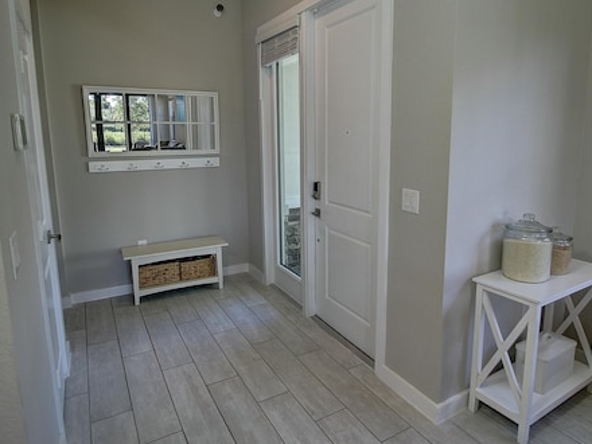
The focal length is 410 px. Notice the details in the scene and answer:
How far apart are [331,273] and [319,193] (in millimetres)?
608

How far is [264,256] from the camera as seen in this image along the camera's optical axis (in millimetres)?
4050

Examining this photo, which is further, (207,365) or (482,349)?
(207,365)

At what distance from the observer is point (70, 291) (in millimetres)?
3740

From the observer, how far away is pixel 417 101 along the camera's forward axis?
77.8 inches

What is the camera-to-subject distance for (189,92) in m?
3.82

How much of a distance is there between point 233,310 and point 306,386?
48.7 inches

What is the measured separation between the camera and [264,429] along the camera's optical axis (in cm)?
215

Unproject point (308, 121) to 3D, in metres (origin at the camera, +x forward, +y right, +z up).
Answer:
(2.99, 0.10, 0.73)

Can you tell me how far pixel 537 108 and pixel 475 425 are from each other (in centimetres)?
169

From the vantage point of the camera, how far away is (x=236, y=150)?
4158 millimetres

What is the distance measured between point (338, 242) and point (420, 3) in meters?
1.61

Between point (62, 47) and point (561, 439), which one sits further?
point (62, 47)

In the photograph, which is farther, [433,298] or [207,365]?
[207,365]

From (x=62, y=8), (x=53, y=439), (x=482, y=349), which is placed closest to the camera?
(x=53, y=439)

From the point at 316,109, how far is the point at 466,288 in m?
1.61

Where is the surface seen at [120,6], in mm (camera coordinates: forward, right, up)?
(3504, -1452, 1806)

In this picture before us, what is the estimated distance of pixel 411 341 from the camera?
2.23 meters

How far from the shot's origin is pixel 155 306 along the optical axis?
368cm

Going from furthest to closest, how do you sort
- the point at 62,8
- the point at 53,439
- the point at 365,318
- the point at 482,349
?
the point at 62,8
the point at 365,318
the point at 482,349
the point at 53,439

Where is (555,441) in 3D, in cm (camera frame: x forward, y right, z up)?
(194, 125, -106)

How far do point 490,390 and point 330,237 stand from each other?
1412 millimetres

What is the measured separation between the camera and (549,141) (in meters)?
2.20
